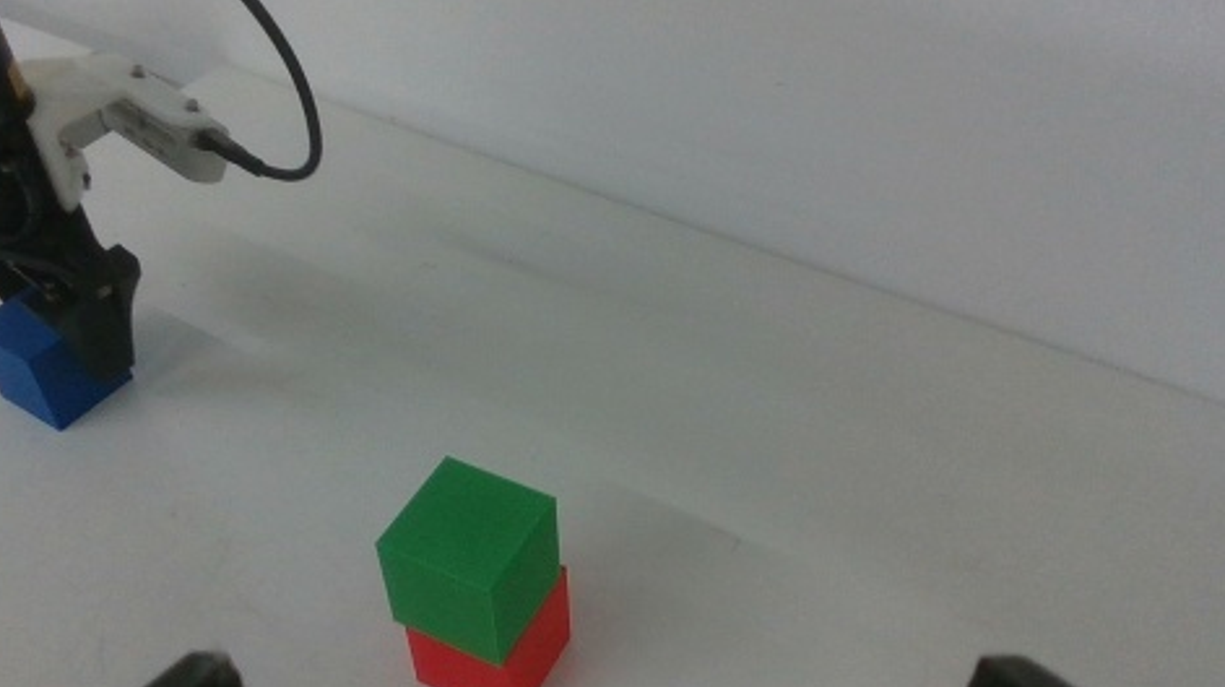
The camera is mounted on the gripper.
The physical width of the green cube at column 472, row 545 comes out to 7.0 cm.
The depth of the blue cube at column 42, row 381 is 59.7 cm.
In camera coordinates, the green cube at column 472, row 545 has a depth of 44.1 cm.
